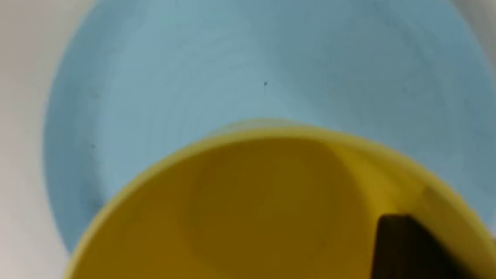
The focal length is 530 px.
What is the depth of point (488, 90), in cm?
21.5
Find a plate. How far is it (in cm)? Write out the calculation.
Position in the image: (289, 20)
Edge pixels: (50, 92), (489, 65)
Span in pixels = √((489 - 50)² + (92 - 65)²) = 440 px
Real span ≈ 18.7 cm
Distance = focal length · real span / span in pixels = 530 · 18.7 / 440 = 22.5 cm
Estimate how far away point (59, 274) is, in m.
0.256
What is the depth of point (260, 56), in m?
0.229
